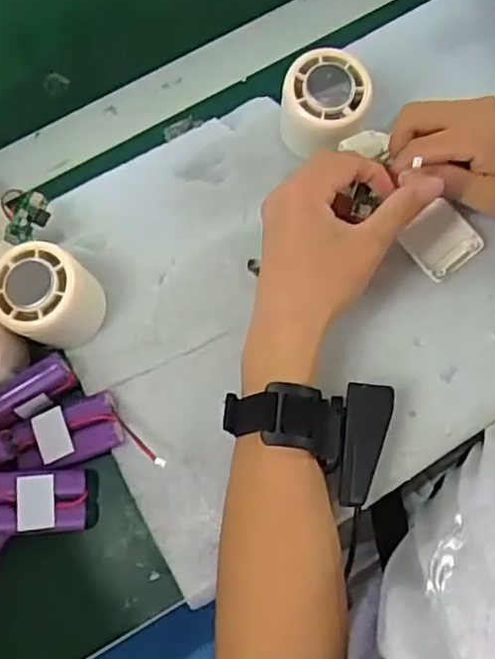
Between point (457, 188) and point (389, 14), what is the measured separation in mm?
181

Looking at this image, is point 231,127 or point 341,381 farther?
point 231,127

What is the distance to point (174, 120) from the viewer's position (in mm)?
495

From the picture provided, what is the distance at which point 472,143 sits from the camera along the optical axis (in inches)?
15.38

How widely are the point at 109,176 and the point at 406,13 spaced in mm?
251

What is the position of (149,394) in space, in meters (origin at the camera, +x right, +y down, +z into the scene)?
(-0.062, 0.041, 0.428)

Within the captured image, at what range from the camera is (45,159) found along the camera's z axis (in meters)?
0.49

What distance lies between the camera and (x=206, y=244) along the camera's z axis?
1.499 ft

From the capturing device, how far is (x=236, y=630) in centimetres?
33.9

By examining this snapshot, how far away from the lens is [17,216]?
0.43 m

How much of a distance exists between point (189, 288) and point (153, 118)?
0.468 feet

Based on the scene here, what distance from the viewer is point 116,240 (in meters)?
0.46

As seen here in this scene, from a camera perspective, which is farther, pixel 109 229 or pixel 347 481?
pixel 109 229

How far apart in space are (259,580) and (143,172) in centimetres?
27.9

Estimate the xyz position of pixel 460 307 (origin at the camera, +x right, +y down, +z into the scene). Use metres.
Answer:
(0.138, -0.015, 0.431)

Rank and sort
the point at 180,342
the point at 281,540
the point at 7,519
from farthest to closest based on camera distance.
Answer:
the point at 180,342 → the point at 7,519 → the point at 281,540

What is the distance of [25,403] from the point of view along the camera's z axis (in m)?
0.42

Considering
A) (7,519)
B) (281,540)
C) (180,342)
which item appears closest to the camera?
(281,540)

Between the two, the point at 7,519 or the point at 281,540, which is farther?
the point at 7,519

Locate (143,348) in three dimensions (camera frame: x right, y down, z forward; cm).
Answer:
(-6.7, 1.2, 43.5)

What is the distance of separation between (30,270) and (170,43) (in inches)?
11.87

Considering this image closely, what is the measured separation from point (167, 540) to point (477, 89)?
0.38 metres

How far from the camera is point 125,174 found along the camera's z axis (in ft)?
1.54
